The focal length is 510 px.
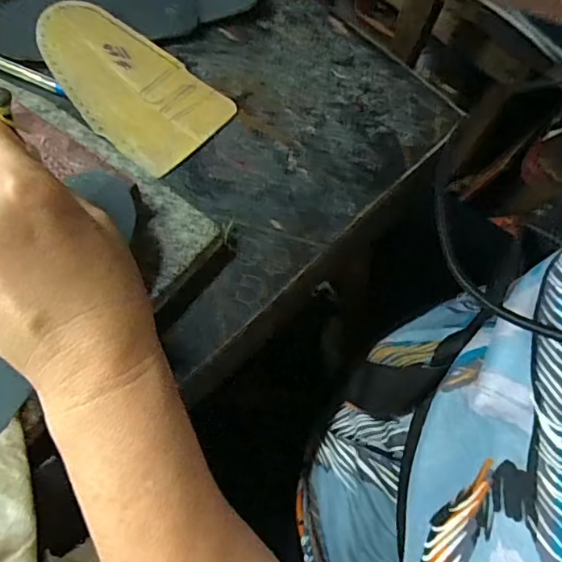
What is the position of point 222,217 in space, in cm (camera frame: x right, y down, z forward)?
(-3.8, -4.0, 32.6)

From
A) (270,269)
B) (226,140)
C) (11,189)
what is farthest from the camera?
(226,140)

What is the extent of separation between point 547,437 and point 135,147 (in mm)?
287

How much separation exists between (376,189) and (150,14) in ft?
0.694

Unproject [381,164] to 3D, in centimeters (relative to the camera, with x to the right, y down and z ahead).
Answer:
(6.7, -7.7, 35.0)

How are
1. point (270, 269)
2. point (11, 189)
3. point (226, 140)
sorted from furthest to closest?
1. point (226, 140)
2. point (270, 269)
3. point (11, 189)

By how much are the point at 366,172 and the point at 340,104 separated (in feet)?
0.188

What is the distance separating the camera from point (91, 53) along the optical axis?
1.179 ft

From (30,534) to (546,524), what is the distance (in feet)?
0.748

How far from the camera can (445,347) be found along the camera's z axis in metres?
0.344

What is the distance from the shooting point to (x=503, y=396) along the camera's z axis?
0.247 metres

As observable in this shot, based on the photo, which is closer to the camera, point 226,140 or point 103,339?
point 103,339

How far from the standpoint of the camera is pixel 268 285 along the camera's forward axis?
0.310 meters

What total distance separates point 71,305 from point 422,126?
272 millimetres

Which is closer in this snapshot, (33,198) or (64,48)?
(33,198)

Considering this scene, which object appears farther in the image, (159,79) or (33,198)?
(159,79)

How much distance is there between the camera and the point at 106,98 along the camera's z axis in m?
0.351

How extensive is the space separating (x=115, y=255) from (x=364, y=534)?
23.6 cm

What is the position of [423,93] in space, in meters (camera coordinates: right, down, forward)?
(0.100, -0.131, 0.375)

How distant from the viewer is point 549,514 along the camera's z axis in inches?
7.23

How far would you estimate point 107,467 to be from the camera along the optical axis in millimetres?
187

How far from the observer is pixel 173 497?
18.9 centimetres

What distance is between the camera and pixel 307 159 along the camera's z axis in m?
0.347
